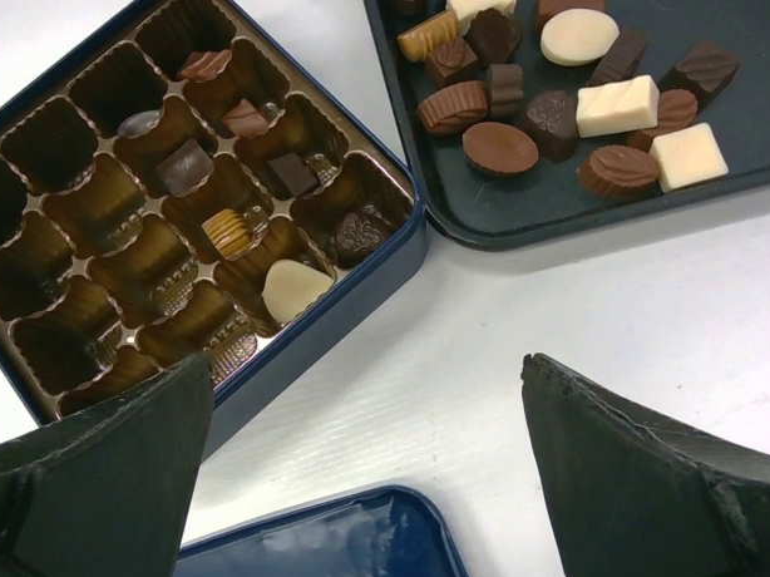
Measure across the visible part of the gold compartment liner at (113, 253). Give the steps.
True size: about 18.1 cm
Opposite edges: (2, 347), (315, 85)
Size in the image = sqrt((315 - 2)^2 + (347 - 85)^2) = 408 px
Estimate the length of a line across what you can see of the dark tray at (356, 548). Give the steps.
True size: about 12.1 cm
Opposite edges: (193, 544), (453, 544)
Size in the image = 453 - 193 = 260 px
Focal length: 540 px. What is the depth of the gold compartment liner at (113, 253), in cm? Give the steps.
Depth = focal length * true size / size in the image = 540 * 18.1 / 408 = 24.0 cm
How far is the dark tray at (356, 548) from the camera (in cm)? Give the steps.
Depth = focal length * true size / size in the image = 540 * 12.1 / 260 = 25.1 cm
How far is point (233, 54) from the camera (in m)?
0.264
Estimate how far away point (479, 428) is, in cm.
25.3
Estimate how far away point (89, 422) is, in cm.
9.5
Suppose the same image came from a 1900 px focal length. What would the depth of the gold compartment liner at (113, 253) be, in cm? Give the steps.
Depth = focal length * true size / size in the image = 1900 * 18.1 / 408 = 84.3 cm
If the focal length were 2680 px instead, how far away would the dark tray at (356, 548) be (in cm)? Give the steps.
Depth = focal length * true size / size in the image = 2680 * 12.1 / 260 = 124.7 cm
